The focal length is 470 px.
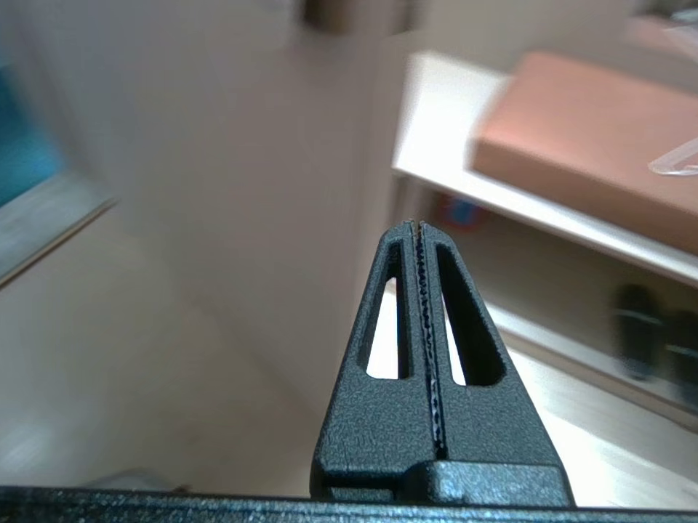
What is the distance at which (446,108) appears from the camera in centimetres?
108.4

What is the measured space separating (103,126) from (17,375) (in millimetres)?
583

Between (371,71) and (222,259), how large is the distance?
1.958 ft

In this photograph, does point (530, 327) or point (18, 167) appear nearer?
point (530, 327)

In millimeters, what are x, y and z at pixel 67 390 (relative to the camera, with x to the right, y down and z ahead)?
(-617, 282, 1051)

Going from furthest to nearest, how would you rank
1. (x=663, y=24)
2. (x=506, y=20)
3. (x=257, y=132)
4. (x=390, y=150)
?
1. (x=506, y=20)
2. (x=663, y=24)
3. (x=257, y=132)
4. (x=390, y=150)

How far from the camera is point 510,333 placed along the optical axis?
1.127m

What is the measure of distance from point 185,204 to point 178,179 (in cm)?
6.5

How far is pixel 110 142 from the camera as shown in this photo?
1031 mm

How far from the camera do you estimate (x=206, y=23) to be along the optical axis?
49.5cm

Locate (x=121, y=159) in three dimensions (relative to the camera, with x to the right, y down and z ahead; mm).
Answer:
(-489, -220, 1031)

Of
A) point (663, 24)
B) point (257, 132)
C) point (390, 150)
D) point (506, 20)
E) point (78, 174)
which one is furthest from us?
point (78, 174)

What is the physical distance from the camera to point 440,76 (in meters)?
1.172

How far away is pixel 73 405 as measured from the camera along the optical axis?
103.1 centimetres

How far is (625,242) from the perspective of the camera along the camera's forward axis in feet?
2.743

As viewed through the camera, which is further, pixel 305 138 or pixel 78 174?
pixel 78 174

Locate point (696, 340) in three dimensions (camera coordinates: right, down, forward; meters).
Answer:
(0.824, 0.187, 1.079)

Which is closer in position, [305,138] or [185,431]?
[305,138]

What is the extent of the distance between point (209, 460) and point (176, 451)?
0.239ft

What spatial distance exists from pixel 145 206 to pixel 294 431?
23.86 inches

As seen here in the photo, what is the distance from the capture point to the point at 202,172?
2.375 feet

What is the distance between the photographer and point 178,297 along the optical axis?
1.217 m

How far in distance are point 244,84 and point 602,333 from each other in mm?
1022
